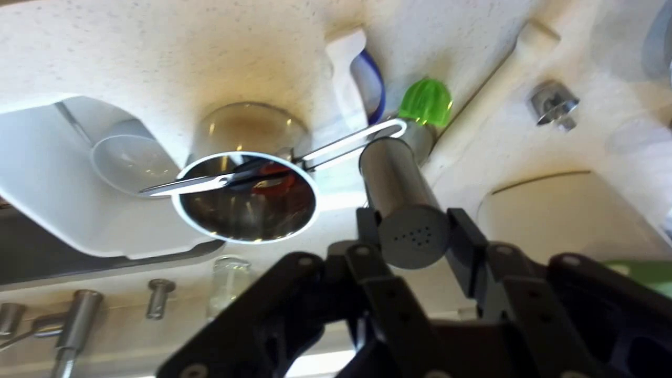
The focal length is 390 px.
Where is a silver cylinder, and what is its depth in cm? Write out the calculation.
Pixel: (413, 221)
Endpoints: (375, 210), (433, 194)
Size in pixels = √((433 − 375)² + (210 − 194)²) = 60 px
Physical size ≈ 2.5 cm
Depth = focal length × physical size ÷ size in pixels = 390 × 2.5 ÷ 60 = 16.2 cm
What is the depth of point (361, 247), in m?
0.126
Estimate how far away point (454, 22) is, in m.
0.419
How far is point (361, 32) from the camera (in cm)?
40.1
